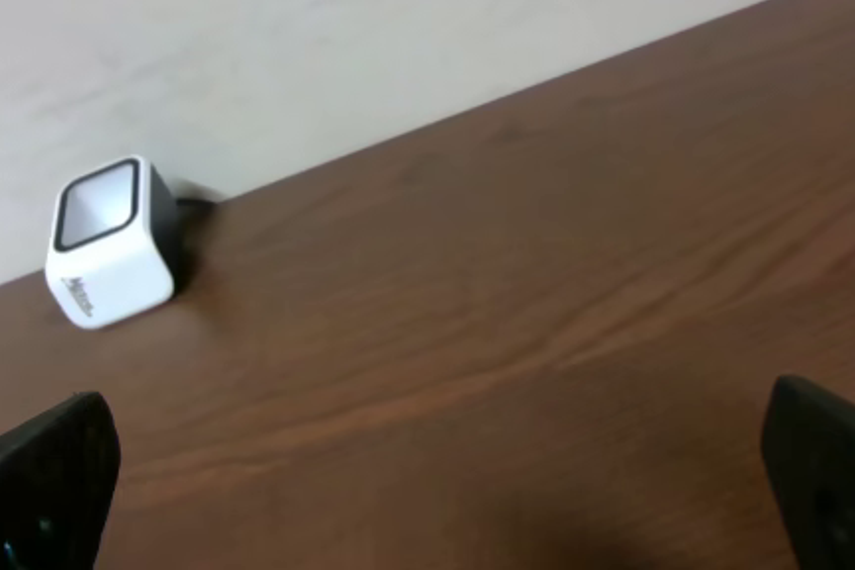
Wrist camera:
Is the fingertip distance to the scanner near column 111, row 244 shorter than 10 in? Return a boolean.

false

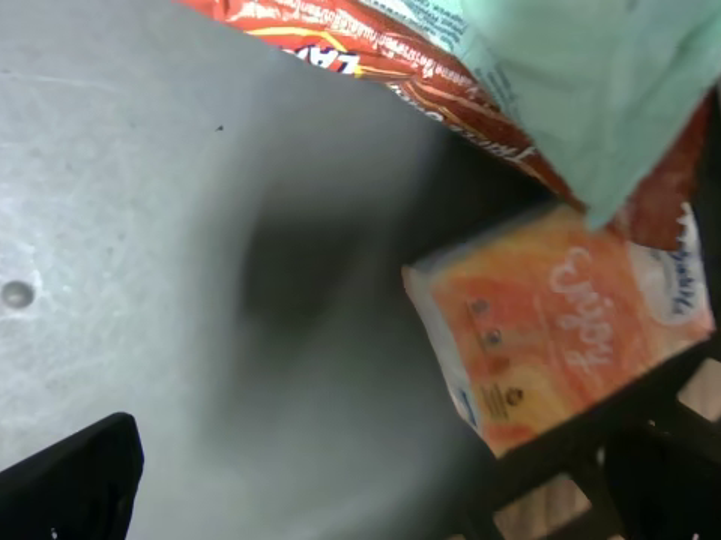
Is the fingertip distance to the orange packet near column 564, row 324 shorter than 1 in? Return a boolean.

false

